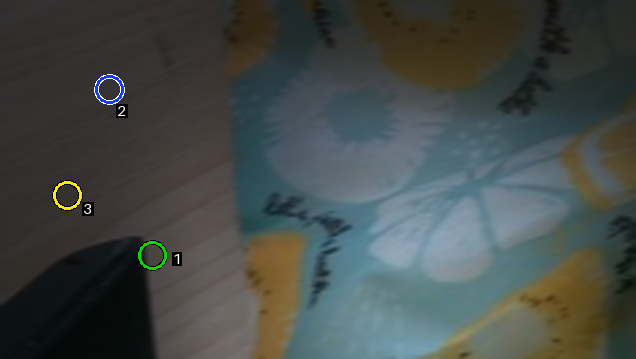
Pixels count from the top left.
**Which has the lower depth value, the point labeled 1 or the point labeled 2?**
point labeled 1

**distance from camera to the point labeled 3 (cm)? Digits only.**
20.0

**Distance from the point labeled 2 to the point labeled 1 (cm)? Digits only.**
7.3

